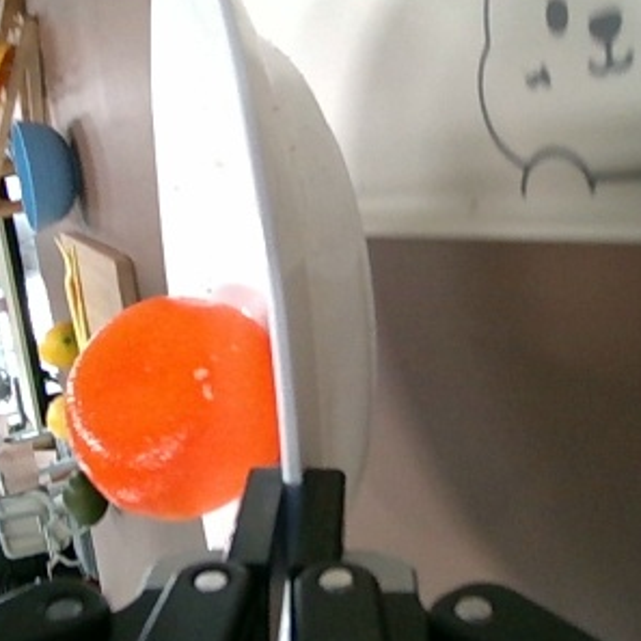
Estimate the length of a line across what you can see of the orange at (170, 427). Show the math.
Physical size ~ 6.9 cm
Opposite edges: (160, 296), (178, 519)
Apparent size = sqrt((178 - 160)**2 + (519 - 296)**2) = 224 px
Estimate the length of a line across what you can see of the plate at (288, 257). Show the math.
Physical size ~ 9.5 cm
Opposite edges: (243, 10), (286, 483)
Apparent size = sqrt((286 - 243)**2 + (483 - 10)**2) = 475 px
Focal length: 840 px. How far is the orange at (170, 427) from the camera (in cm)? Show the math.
Depth = focal length * physical size / apparent size = 840 * 6.9 / 224 = 25.9 cm
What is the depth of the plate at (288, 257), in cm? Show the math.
Depth = focal length * physical size / apparent size = 840 * 9.5 / 475 = 16.8 cm
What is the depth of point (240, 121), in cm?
16.4
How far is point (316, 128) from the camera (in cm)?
19.8
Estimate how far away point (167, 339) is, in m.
0.258
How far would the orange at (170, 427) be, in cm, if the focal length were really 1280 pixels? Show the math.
Depth = focal length * physical size / apparent size = 1280 * 6.9 / 224 = 39.4 cm
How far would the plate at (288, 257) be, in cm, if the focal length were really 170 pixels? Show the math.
Depth = focal length * physical size / apparent size = 170 * 9.5 / 475 = 3.4 cm
